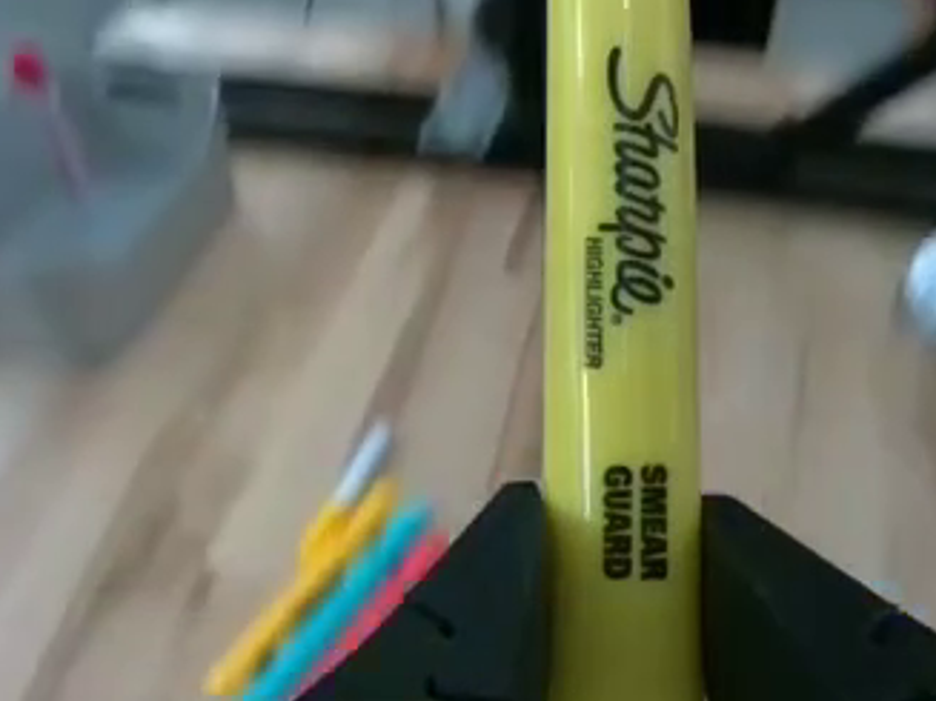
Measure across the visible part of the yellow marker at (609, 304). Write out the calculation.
Real size ≈ 1.6 cm
Opposite edges: (547, 305), (693, 303)
Size in the image = √((693 − 547)² + (305 − 303)²) = 146 px
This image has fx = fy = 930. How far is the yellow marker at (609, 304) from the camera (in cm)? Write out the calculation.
Depth = focal length × real size / size in the image = 930 × 1.6 / 146 = 10.2 cm
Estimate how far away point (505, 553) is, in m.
0.087
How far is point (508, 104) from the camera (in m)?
0.613
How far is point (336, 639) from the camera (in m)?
0.394
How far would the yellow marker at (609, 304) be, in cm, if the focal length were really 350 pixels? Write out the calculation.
Depth = focal length × real size / size in the image = 350 × 1.6 / 146 = 3.8 cm
